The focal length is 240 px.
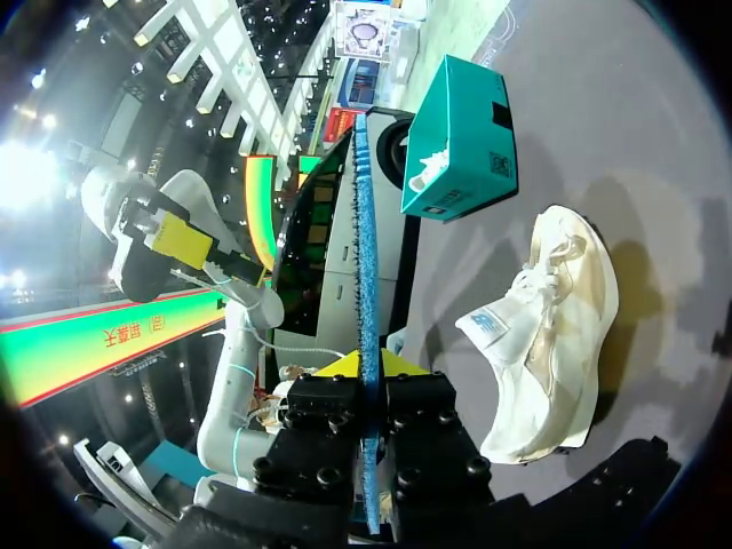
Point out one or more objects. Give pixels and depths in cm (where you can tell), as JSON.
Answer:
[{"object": "shoe", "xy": [555, 331], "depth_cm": 16.0}, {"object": "insole", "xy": [366, 229]}]

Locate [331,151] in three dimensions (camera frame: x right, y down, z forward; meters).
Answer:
(-0.486, -1.343, 2.676)

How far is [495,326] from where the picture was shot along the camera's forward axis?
0.177m

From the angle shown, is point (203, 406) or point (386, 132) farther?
point (203, 406)

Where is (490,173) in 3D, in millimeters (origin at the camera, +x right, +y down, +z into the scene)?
(197, -150, 351)

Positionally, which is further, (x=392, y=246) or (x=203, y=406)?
(x=203, y=406)

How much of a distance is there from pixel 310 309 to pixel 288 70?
790.6 cm

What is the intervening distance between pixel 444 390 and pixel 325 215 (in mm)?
2713

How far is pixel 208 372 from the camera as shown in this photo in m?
5.191

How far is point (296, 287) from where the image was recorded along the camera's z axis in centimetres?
262.9

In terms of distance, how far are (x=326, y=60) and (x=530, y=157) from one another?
28.889 feet

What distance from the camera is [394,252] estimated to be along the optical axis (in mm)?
2638

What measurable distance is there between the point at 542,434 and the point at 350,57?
25.957 ft

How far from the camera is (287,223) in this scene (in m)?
2.579

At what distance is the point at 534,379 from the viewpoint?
0.153m

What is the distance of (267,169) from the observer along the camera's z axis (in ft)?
19.610

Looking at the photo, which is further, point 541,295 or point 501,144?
point 501,144

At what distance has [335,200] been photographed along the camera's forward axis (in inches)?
104.54
